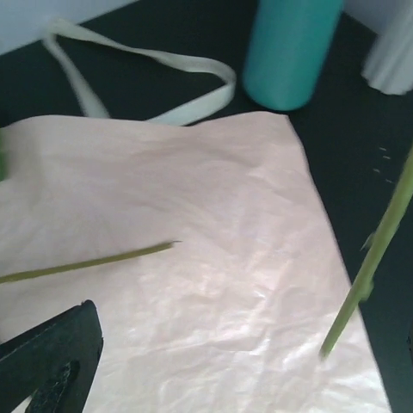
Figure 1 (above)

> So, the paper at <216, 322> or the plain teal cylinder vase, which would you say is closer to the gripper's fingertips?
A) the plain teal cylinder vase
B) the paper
B
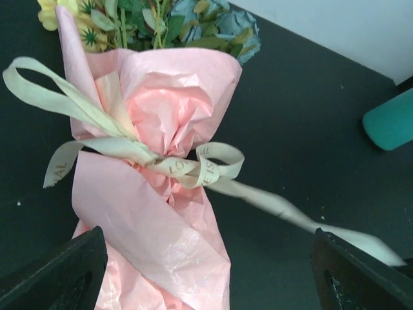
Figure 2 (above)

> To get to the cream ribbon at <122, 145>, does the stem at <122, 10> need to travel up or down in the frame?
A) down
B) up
A
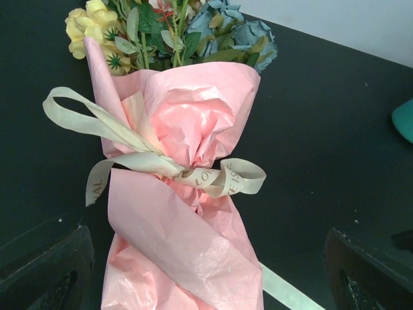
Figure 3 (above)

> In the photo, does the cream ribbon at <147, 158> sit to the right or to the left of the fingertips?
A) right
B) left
B
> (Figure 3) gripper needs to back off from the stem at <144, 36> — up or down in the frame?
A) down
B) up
A
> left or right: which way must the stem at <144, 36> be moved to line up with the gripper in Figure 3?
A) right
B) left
A
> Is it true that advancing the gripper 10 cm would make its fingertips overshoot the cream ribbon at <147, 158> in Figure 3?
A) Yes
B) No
B
